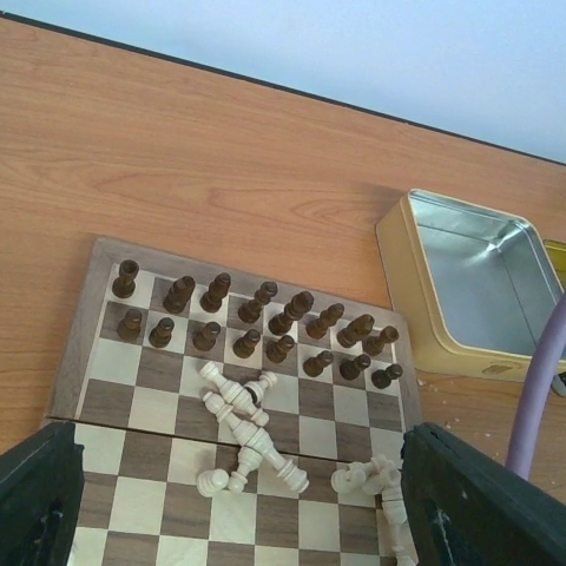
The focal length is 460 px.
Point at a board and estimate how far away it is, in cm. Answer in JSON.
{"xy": [131, 389], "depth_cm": 31.0}
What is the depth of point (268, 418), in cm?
32.0
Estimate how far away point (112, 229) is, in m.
0.398
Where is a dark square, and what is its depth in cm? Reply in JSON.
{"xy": [107, 401], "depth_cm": 30.1}
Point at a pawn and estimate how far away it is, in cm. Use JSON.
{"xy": [317, 362], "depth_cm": 35.1}
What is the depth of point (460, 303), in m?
0.502
